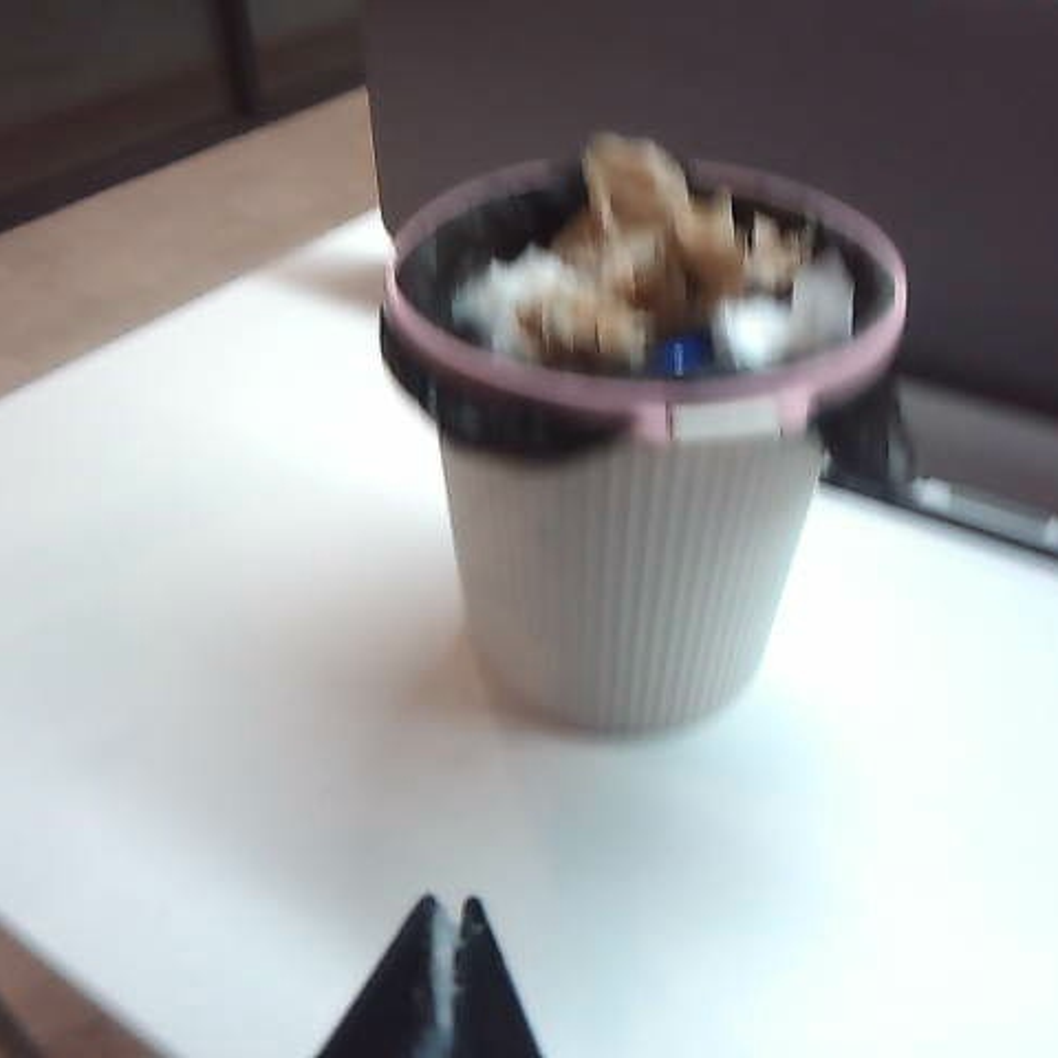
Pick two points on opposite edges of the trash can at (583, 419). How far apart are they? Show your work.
Physical span ≈ 21.1 cm
Edges: (383, 353), (810, 495)
Span in pixels = √((810 - 383)² + (495 - 353)²) = 450 px
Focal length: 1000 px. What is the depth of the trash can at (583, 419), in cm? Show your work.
Distance from the camera = focal length × physical span / span in pixels = 1000 × 21.1 / 450 = 46.9 cm
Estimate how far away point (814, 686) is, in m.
0.615
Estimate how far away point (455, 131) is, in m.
0.928
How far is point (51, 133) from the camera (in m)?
3.166
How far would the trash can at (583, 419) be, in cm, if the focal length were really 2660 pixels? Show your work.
Distance from the camera = focal length × physical span / span in pixels = 2660 × 21.1 / 450 = 124.7 cm
